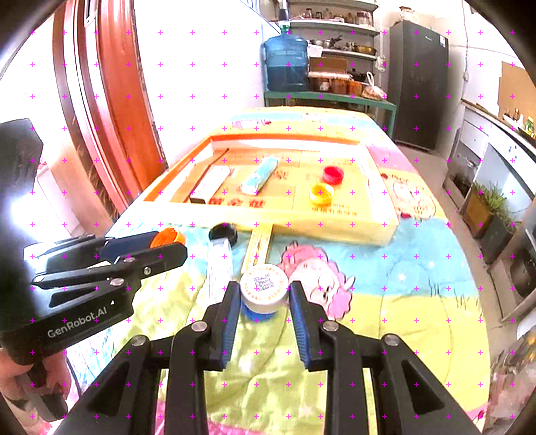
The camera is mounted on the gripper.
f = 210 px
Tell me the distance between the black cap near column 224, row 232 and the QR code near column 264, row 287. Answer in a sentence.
I'd say 0.104 meters.
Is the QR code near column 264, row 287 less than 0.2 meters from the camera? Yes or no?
yes
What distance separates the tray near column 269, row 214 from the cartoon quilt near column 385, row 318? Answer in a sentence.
That's roughly 0.146 meters.
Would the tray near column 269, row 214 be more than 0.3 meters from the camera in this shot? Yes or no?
no
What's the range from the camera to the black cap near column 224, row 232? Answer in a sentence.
I'd estimate 0.208 meters.
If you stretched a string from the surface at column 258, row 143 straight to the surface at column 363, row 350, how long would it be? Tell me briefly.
Looks like 0.384 meters.
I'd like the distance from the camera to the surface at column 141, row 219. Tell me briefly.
About 0.256 meters.
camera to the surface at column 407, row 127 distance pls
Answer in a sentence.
It's about 1.590 meters away.
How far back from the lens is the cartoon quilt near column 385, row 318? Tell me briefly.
Maybe 0.143 meters.
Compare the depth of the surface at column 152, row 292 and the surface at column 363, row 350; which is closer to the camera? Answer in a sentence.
The surface at column 363, row 350 is closer to the camera.
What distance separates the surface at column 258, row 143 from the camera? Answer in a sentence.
I'd estimate 0.373 meters.
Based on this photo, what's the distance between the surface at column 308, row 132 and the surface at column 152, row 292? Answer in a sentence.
It comes to 0.461 meters.
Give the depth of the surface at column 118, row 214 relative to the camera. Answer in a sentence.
That's 0.452 meters.
